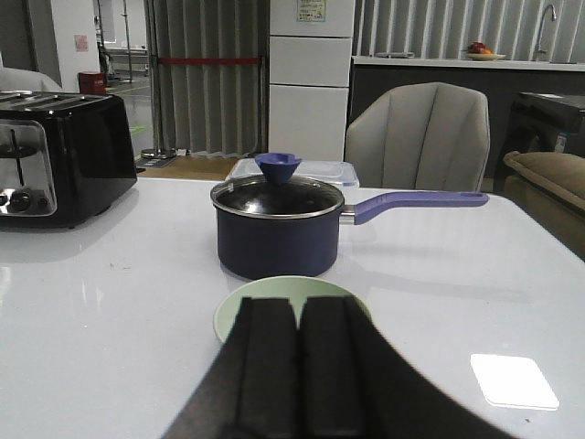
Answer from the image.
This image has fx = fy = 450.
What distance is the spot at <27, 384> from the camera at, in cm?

39.2

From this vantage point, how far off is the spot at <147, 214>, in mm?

798

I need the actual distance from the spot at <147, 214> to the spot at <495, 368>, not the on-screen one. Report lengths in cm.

60.9

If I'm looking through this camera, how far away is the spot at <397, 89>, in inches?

57.9

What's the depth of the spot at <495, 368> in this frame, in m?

0.399

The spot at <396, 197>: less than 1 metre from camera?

yes

